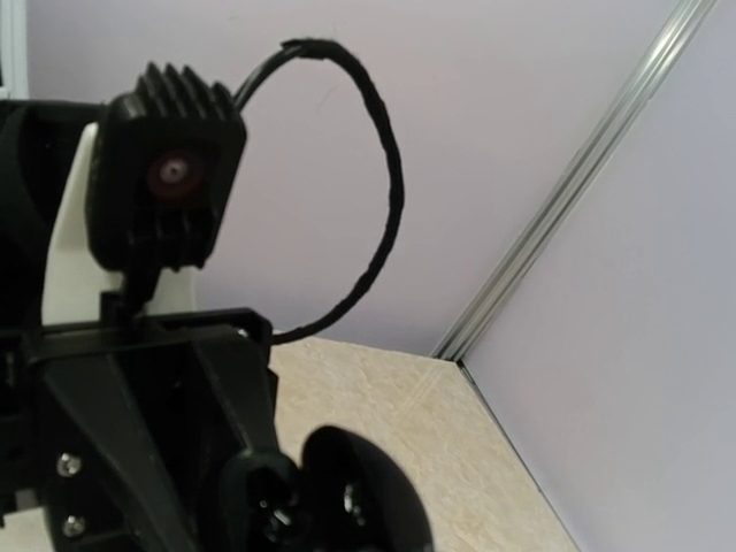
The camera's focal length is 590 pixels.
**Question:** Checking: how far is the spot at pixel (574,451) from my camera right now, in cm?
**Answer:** 77.0

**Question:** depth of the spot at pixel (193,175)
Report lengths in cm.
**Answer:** 14.1

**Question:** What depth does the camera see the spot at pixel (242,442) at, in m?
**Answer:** 0.142

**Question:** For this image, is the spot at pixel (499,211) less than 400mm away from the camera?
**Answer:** No

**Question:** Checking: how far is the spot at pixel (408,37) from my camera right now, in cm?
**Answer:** 63.4

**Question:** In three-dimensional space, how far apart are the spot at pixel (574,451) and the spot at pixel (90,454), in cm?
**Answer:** 76.2

